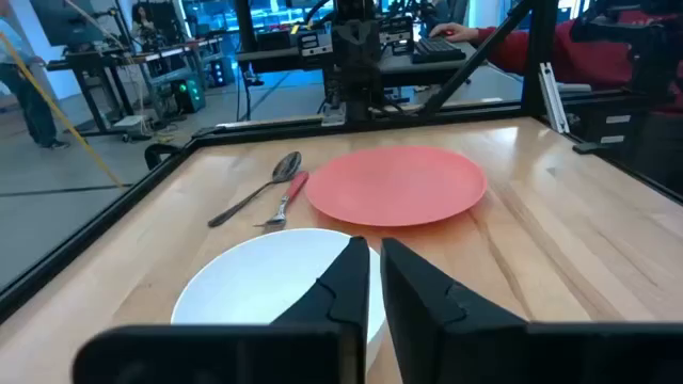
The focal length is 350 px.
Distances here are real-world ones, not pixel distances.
What is the Euclidean distance between the spot at <544, 201> and the spot at <101, 187>? Round it.
Answer: Going straight from the spot at <544, 201> to the spot at <101, 187> covers 127 in.
Could you estimate how far the spot at <101, 187> is from the camera? Round it.
Answer: Along the camera's viewing axis, the spot at <101, 187> is 109 in out.
Could you estimate how much farther the spot at <366, 83> is from the camera than the spot at <544, 201>? Round it.
Answer: The distance from the camera to the spot at <366, 83> exceeds that to the spot at <544, 201> by 11 in.
how about the spot at <504, 366>, is it farther than 1 in from the camera
Reply YES or NO.
Answer: YES
What's the depth of the spot at <515, 281> in this frame? Round it.
Answer: The estimated depth of the spot at <515, 281> from the camera is 13 in.
